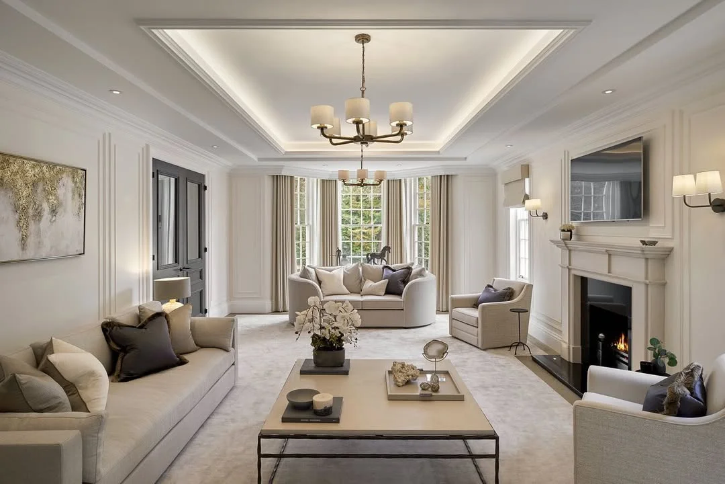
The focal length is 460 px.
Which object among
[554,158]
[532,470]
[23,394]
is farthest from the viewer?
[554,158]

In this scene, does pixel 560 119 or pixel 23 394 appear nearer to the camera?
pixel 23 394

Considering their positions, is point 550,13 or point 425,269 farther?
point 425,269

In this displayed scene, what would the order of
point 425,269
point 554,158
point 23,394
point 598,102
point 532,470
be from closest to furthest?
point 23,394 → point 532,470 → point 598,102 → point 554,158 → point 425,269

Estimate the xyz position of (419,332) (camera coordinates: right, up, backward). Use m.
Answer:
(0.79, -1.25, -6.38)

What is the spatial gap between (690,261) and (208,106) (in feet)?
12.8

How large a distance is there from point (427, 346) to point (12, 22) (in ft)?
9.46

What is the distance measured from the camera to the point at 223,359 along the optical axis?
369 cm

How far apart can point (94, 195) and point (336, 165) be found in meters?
4.25

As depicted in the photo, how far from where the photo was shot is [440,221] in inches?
307

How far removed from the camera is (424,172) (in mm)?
7875

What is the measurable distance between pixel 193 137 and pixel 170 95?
1558 millimetres

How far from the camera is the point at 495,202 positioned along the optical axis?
25.0ft

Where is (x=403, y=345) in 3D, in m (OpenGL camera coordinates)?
(0.50, -1.27, -5.62)

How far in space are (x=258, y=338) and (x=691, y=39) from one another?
17.0 feet

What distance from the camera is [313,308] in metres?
3.23

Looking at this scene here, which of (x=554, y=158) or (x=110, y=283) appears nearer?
(x=110, y=283)

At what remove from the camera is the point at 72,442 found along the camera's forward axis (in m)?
1.85

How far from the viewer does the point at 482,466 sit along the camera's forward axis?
2.72 metres

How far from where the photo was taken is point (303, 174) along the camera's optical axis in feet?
26.3

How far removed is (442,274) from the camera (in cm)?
781

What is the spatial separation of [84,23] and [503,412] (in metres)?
3.67

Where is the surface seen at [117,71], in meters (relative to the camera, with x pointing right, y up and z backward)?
(-1.59, 1.11, -3.00)
